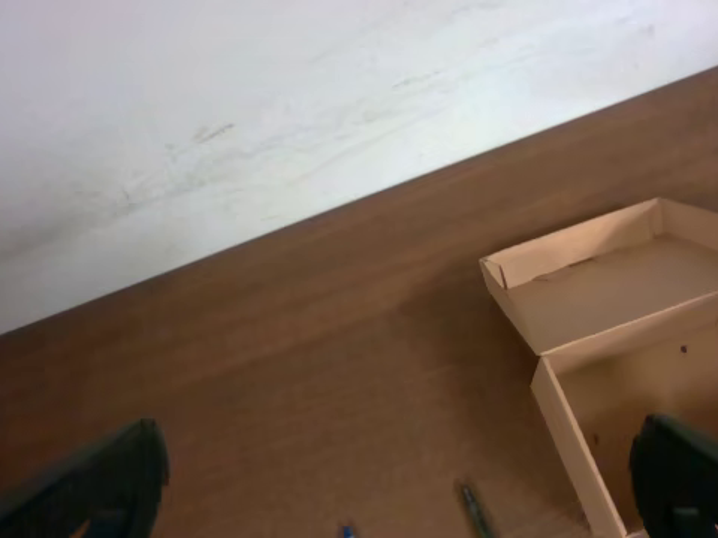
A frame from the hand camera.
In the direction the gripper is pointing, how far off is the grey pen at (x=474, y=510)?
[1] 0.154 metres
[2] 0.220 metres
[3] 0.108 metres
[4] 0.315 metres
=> 2
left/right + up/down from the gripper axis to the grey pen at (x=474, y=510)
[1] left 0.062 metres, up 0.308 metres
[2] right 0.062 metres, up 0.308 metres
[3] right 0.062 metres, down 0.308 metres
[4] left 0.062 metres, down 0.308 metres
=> 3
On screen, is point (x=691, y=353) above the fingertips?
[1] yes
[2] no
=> 1
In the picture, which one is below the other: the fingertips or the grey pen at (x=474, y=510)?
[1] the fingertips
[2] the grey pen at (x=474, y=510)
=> 2
